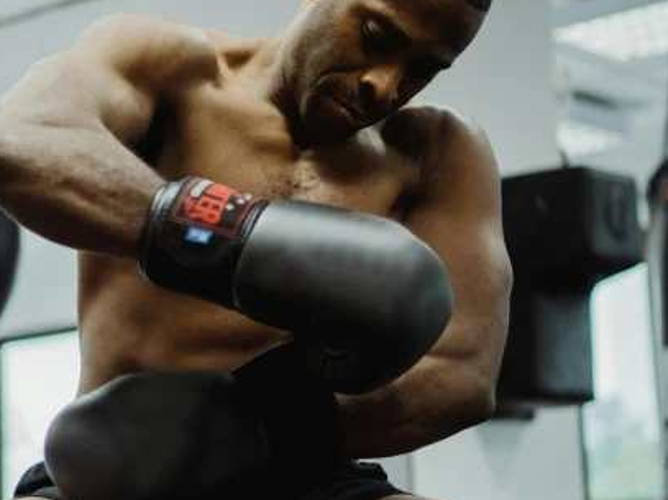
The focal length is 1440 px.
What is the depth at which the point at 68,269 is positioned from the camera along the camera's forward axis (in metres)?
9.00

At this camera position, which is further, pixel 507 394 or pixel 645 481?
pixel 645 481

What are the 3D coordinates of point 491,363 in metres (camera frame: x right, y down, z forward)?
(0.19, 0.13, 1.73)

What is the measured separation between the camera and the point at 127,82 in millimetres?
1663

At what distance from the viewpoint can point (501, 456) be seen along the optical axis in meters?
3.34

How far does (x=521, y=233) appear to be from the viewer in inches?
127

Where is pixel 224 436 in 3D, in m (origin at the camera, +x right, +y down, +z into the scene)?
(-0.11, 0.19, 1.44)

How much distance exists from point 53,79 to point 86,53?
0.10 metres

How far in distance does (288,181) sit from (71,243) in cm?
36

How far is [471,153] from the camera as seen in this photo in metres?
1.85

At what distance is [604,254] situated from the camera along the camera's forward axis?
3.22 metres

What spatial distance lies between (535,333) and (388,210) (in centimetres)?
147

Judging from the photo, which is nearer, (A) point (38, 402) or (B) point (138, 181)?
(B) point (138, 181)

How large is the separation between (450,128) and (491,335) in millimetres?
301

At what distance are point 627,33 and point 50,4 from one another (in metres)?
2.35

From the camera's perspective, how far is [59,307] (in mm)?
9069

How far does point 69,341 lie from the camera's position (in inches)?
363

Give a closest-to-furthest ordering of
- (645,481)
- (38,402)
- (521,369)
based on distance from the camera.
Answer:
1. (521,369)
2. (645,481)
3. (38,402)

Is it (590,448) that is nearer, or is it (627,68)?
(627,68)

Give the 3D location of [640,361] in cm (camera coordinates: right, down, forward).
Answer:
(163, 59, 778)

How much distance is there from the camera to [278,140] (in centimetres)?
176

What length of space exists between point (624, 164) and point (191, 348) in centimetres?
636

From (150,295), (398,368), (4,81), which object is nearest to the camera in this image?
(398,368)
